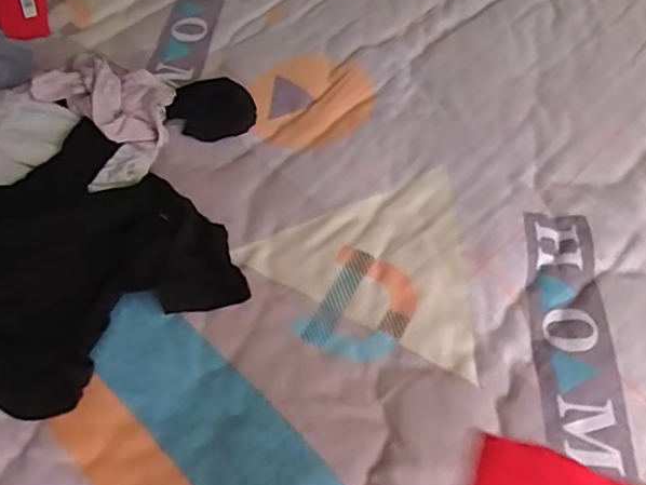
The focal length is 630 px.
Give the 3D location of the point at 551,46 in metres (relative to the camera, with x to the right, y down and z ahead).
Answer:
(0.293, -0.255, 0.841)

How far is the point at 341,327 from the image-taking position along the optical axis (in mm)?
622

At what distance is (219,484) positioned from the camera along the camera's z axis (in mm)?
539

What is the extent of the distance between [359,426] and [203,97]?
404 millimetres

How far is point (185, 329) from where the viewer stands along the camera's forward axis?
606mm

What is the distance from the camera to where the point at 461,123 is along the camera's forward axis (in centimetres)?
76.9

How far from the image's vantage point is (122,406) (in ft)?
1.83

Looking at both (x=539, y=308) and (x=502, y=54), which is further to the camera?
(x=502, y=54)

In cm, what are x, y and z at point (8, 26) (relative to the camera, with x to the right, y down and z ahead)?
(-45.0, -30.8, 83.3)

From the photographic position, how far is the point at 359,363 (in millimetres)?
607

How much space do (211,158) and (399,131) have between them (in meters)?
0.22

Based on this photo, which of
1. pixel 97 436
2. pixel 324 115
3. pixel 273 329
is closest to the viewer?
pixel 97 436

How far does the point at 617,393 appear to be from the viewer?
0.61 m

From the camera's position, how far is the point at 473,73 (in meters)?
0.80

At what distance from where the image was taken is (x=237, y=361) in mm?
587

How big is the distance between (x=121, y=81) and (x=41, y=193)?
166 millimetres

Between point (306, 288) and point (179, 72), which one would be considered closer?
point (306, 288)

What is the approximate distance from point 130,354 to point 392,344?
0.24 m

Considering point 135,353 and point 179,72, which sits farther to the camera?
point 179,72

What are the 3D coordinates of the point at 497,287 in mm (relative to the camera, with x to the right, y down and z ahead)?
(169, 43, 662)

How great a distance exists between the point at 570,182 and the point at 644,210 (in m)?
0.08

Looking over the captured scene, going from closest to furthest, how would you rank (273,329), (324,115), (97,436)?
(97,436) → (273,329) → (324,115)

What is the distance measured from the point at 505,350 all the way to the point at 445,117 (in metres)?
0.29
